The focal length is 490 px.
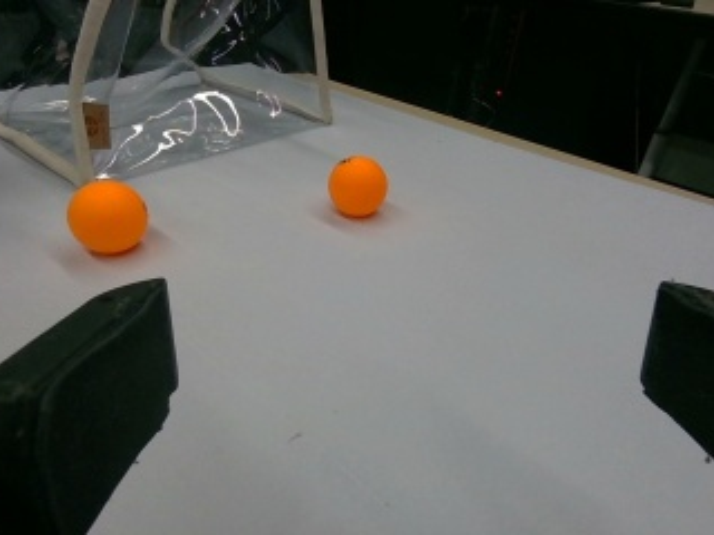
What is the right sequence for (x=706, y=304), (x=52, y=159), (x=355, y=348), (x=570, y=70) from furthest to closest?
(x=570, y=70), (x=52, y=159), (x=355, y=348), (x=706, y=304)

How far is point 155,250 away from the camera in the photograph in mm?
284

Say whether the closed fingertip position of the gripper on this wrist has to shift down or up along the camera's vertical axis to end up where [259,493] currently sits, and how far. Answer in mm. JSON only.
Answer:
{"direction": "down", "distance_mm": 71}

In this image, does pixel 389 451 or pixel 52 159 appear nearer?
pixel 389 451

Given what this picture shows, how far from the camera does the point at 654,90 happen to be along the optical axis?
1.531m

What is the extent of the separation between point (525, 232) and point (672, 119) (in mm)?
1400

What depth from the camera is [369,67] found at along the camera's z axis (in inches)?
64.77

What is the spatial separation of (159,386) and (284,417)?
122mm

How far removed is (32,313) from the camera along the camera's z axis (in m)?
0.232

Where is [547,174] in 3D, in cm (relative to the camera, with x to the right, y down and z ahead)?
(16.9, -8.2, 42.5)

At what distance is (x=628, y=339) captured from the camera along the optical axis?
24.6cm

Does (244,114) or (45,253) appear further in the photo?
(244,114)

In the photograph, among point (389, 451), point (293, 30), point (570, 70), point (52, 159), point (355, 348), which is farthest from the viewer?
point (570, 70)

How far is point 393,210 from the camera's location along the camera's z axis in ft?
1.133

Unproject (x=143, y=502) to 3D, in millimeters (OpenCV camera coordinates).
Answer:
(-70, 78, 161)

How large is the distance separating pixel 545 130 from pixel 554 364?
5.742 ft

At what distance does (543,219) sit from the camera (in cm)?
35.1

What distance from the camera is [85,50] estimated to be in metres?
0.317

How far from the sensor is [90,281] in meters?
0.255

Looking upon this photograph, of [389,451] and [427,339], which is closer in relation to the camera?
[389,451]

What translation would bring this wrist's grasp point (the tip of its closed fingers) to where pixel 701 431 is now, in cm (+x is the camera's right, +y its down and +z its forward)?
(4.4, 2.0, -3.6)

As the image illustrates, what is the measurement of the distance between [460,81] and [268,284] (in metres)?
1.784

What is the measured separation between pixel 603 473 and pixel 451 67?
1.711 metres

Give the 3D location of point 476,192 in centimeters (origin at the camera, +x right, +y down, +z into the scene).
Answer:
(9.5, -5.9, 38.2)

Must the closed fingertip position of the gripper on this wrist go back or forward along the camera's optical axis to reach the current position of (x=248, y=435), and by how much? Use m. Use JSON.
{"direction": "forward", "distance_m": 0.072}

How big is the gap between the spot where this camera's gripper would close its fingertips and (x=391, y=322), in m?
0.135

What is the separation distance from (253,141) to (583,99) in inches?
56.99
